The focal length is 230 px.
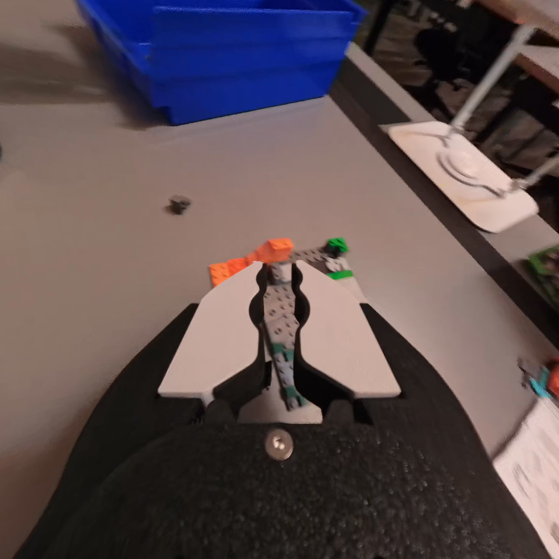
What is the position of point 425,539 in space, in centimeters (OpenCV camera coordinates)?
(2.4, 4.2, 3.8)

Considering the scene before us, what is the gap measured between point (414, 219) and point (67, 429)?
0.37m

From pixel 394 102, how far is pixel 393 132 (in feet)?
0.38

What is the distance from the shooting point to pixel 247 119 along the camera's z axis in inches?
12.57

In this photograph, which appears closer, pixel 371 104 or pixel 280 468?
pixel 280 468

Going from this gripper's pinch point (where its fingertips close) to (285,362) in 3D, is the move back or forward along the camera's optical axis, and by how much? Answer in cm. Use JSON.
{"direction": "forward", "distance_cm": 3.7}

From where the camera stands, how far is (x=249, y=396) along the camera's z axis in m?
0.08

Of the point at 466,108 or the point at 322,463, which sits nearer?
the point at 322,463

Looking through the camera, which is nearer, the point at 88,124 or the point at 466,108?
the point at 88,124

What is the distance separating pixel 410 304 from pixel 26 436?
0.30m

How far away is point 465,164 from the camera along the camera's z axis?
0.36 metres

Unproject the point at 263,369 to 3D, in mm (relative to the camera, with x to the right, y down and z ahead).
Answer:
(-5, 30, 78)

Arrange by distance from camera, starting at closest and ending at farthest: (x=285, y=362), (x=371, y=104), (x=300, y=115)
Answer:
1. (x=285, y=362)
2. (x=300, y=115)
3. (x=371, y=104)

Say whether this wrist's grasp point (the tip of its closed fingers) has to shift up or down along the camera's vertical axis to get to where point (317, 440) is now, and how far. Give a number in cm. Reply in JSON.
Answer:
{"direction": "down", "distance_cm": 4.3}

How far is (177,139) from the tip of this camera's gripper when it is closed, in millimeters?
234

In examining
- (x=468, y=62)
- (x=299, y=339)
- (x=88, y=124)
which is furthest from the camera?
(x=468, y=62)

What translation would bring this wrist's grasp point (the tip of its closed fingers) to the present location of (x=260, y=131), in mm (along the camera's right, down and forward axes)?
(-26, -189, 169)

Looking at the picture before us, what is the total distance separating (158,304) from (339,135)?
0.34m

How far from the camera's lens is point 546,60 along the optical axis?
1054mm

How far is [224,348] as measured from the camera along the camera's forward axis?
0.249 feet

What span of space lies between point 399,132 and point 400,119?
0.05 metres

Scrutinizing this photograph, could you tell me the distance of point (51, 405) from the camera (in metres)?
0.14

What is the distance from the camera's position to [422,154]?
1.202ft

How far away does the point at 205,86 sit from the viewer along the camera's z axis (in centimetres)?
26.5

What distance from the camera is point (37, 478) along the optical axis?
0.13 meters

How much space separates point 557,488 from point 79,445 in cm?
30.7

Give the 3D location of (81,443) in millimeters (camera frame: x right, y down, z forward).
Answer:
(-45, 37, 53)
